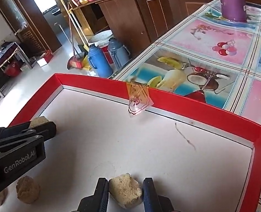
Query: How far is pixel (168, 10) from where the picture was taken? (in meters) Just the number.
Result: 1.204
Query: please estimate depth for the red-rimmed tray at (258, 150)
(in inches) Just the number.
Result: 4.1
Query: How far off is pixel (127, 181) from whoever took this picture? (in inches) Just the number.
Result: 4.5
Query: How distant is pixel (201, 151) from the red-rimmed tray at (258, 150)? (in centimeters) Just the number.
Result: 4.9
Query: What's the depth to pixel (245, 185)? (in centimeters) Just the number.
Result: 9.9
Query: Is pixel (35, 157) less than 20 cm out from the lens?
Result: yes
